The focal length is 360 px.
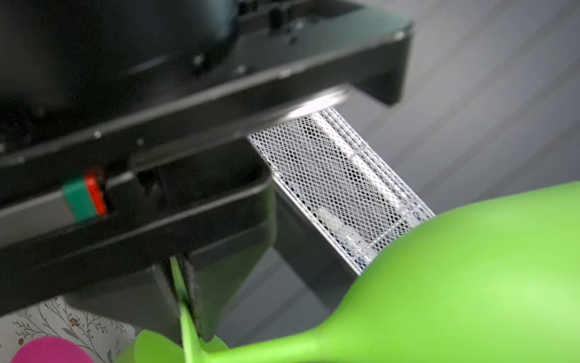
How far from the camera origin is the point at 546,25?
587mm

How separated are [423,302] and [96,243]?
4.18 inches

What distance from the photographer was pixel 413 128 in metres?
0.594

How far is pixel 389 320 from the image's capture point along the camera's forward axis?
0.425 ft

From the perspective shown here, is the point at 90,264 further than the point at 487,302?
No

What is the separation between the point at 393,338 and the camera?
0.420ft

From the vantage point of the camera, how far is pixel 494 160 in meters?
0.594

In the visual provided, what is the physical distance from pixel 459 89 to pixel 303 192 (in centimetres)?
25.0

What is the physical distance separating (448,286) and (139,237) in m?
0.102

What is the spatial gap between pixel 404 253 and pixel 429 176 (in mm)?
481

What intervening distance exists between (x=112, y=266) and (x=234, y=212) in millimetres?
25

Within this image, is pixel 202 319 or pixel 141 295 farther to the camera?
pixel 202 319

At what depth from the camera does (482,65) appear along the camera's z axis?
1.934 feet

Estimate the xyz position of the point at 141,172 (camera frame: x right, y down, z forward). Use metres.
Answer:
(-0.026, -0.002, 0.059)

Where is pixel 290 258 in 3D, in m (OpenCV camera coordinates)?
(-0.005, 0.120, 0.606)

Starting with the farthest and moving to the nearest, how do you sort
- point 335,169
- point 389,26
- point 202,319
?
point 335,169
point 202,319
point 389,26

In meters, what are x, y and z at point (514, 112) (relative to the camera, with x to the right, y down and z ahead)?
(0.281, -0.083, 0.591)

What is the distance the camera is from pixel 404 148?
59.6 centimetres

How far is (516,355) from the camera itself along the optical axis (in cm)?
12.3

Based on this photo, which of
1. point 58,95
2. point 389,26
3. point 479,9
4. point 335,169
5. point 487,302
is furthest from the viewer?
point 479,9

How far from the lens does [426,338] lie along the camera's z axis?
0.126 metres

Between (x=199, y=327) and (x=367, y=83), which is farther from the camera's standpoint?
(x=199, y=327)
